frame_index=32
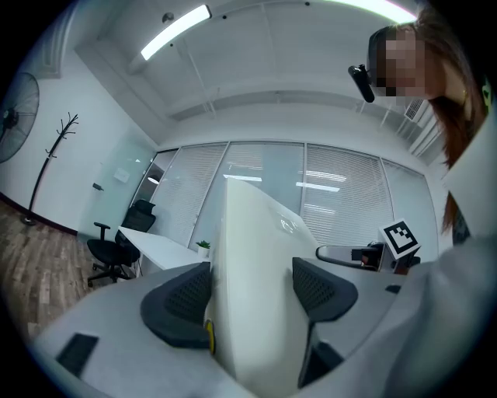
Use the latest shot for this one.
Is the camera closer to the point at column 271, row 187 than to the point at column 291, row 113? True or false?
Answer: true
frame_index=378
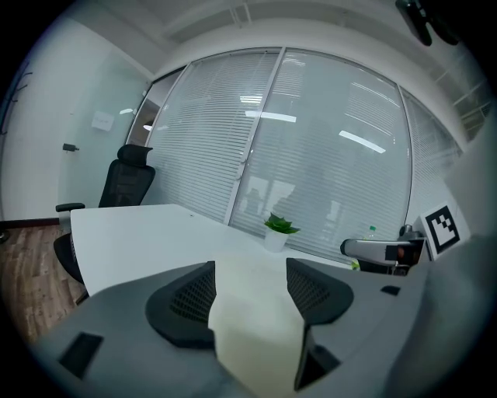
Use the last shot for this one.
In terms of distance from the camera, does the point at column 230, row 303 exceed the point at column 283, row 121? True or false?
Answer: false
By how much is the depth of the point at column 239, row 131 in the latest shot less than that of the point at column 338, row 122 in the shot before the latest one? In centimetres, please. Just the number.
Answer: 67
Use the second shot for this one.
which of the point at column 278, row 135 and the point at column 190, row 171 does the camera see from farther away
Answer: point at column 190, row 171
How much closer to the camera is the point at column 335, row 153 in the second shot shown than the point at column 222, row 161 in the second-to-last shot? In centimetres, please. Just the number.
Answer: 100
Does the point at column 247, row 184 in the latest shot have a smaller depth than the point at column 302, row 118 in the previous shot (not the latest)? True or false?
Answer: true
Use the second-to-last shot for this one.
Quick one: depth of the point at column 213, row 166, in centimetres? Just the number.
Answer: 154
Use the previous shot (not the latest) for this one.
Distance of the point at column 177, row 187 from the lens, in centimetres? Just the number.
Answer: 155
